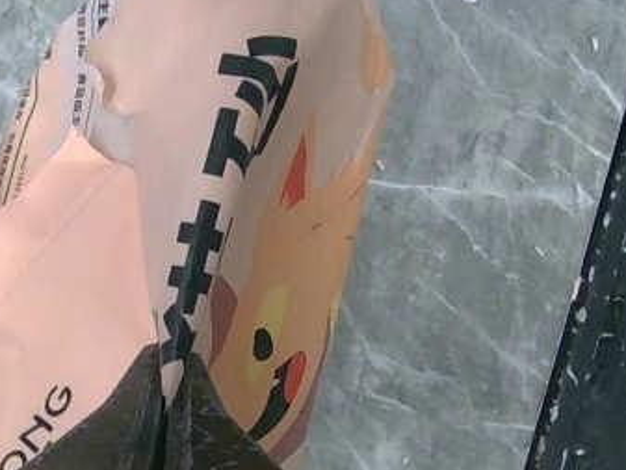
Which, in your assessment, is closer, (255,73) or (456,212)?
(255,73)

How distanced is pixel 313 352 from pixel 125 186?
0.228ft

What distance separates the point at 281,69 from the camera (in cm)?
15.1

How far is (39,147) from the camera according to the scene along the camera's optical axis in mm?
194

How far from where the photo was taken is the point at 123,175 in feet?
0.555

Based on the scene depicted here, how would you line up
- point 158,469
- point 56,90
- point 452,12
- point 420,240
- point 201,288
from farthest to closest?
point 452,12 > point 420,240 > point 56,90 > point 201,288 > point 158,469

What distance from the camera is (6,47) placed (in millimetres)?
301

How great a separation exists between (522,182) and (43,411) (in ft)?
0.698

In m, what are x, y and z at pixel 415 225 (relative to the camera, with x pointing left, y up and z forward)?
(-0.039, 0.003, 0.294)

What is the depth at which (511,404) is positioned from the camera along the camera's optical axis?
11.04 inches

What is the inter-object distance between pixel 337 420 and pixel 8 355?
0.147 metres

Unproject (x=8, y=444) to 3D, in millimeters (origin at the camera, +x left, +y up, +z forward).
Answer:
(66, -46, 149)

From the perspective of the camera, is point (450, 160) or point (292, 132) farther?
point (450, 160)

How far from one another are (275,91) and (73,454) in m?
0.088

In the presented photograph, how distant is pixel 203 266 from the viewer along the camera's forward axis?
135 mm

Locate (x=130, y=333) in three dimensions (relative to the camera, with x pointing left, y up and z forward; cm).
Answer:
(3.9, -2.1, 15.1)

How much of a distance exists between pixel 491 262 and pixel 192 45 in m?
0.174

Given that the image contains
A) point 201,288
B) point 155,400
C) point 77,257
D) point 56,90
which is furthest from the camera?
point 56,90

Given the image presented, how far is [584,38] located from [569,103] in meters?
0.029

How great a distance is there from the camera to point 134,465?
0.084m

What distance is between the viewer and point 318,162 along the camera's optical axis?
0.603 feet

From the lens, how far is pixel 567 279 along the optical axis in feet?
0.960

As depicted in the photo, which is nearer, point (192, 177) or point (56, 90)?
point (192, 177)
